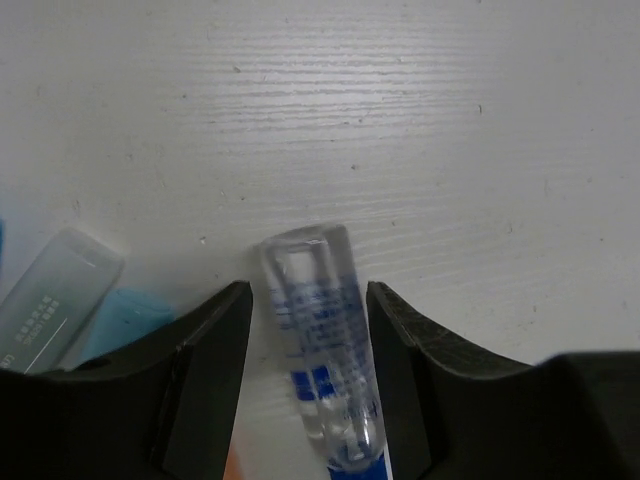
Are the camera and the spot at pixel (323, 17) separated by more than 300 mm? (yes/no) no
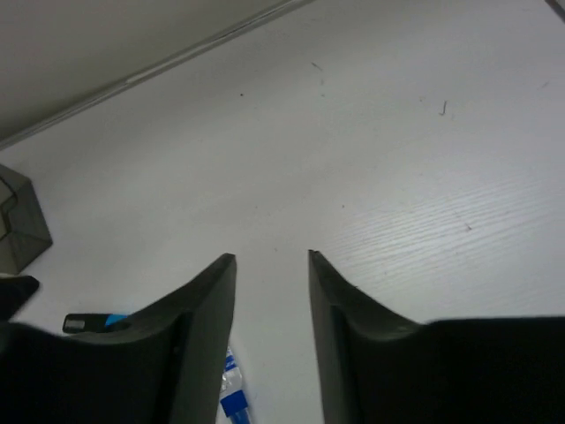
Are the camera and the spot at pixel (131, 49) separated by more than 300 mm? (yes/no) yes
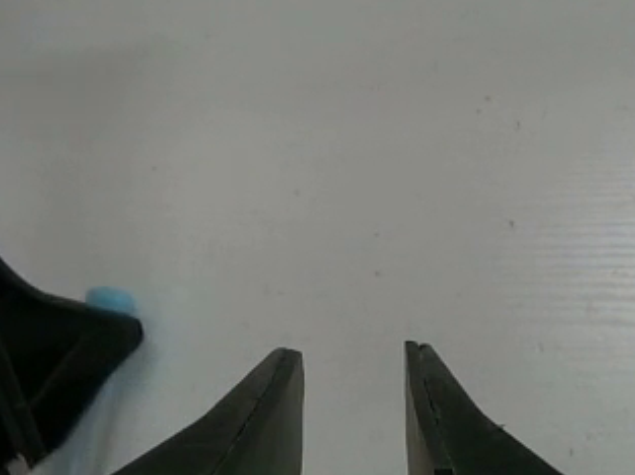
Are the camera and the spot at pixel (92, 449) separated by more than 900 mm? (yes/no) no
